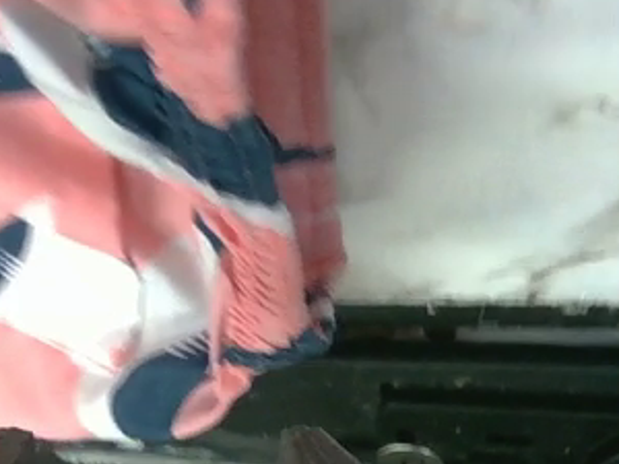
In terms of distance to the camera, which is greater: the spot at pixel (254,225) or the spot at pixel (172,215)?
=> spot at pixel (172,215)
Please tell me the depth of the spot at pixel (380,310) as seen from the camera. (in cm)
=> 26.5
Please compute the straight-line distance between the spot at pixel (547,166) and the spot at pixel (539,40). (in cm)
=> 3.4
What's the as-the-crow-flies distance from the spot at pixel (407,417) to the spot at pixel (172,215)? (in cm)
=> 11.6
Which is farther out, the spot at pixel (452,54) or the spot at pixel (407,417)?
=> spot at pixel (407,417)
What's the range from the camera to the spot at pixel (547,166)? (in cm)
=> 22.0
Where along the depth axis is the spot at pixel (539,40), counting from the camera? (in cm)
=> 20.1
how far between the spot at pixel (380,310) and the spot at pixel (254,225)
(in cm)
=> 10.5
